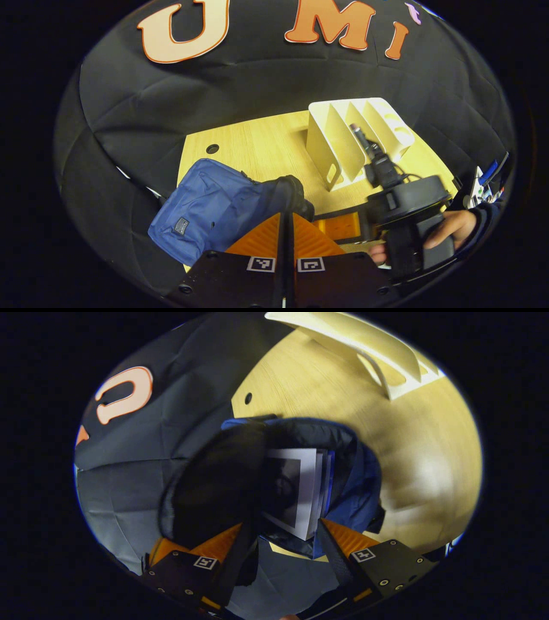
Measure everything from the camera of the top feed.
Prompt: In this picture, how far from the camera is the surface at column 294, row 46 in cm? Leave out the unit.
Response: 36.4

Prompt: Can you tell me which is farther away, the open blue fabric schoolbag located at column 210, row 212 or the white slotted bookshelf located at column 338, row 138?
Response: white slotted bookshelf

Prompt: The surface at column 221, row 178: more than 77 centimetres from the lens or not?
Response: no

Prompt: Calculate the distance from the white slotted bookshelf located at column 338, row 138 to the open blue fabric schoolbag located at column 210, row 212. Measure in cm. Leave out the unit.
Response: 43.6

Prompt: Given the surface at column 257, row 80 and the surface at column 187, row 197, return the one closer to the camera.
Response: surface at column 187, row 197

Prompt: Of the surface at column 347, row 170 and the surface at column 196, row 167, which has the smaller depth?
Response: surface at column 196, row 167

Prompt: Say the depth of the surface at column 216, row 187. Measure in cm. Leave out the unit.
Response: 35.0

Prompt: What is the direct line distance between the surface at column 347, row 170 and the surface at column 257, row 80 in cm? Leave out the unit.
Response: 44.8

